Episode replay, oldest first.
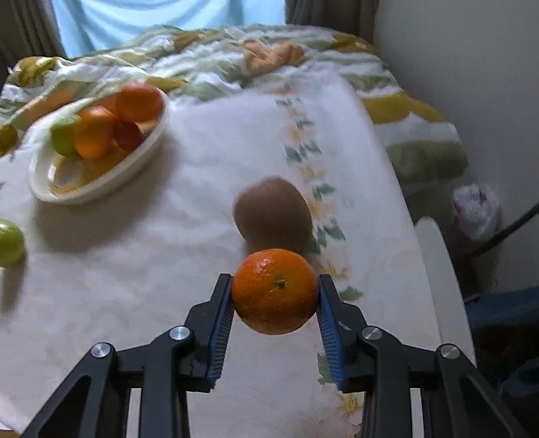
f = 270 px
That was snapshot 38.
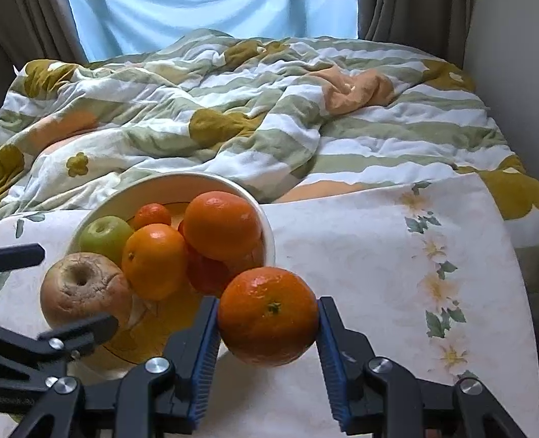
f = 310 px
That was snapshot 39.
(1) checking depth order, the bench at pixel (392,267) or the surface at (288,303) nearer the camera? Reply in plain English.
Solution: Of the two, the bench at pixel (392,267) and the surface at (288,303), the one nearest the camera is the surface at (288,303).
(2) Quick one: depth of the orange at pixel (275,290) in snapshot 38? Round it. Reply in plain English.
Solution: The orange at pixel (275,290) in snapshot 38 sits 4 inches from the camera.
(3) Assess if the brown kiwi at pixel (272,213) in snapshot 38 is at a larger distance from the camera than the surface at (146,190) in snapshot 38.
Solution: no
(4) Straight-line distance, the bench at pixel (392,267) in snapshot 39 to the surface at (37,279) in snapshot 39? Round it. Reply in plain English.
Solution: The estimated distance from the surface at (37,279) in snapshot 39 to the bench at pixel (392,267) in snapshot 39 is 14 inches.
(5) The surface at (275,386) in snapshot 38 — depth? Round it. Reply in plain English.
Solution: In camera coordinates, the surface at (275,386) in snapshot 38 has a depth of 6 inches.
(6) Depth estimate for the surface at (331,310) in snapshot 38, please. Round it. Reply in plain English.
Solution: The surface at (331,310) in snapshot 38 lies at roughly 3 inches from the camera.
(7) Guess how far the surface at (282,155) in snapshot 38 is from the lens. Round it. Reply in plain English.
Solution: The distance between the lens and the surface at (282,155) in snapshot 38 is 10 inches.
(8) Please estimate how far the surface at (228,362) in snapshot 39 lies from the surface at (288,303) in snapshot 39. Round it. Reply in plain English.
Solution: The surface at (288,303) in snapshot 39 lies at a distance from the surface at (228,362) in snapshot 39 of about 6 inches.
